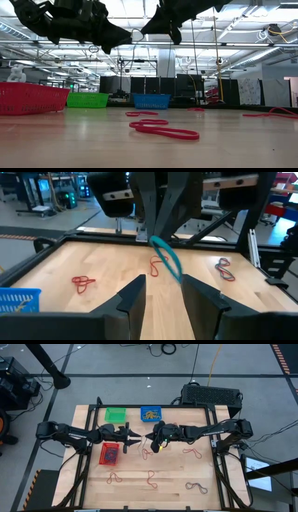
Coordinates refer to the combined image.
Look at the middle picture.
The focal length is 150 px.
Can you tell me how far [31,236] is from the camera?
8.422ft

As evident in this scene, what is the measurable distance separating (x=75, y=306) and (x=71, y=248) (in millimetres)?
299

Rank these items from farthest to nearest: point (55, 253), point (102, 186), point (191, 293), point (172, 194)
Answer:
point (55, 253) → point (102, 186) → point (172, 194) → point (191, 293)

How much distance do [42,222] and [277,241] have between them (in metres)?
4.72

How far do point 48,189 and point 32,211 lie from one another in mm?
889

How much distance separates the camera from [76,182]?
4.75 m

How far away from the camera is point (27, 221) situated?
317.1cm

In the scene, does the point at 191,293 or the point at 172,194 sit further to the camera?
the point at 172,194

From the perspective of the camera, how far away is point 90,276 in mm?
420

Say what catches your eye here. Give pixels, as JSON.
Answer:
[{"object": "teal rubber band", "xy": [165, 259]}]

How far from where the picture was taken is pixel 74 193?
4297mm

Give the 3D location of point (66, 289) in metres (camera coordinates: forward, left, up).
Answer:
(0.368, 0.206, -0.078)

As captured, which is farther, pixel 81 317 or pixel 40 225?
pixel 40 225

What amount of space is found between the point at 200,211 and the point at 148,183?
0.207ft

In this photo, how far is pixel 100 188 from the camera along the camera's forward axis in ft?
0.61

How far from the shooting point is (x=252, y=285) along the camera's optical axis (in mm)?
439

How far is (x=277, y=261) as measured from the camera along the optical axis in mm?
638

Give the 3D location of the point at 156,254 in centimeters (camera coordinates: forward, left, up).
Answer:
(56.2, -2.2, 1.0)
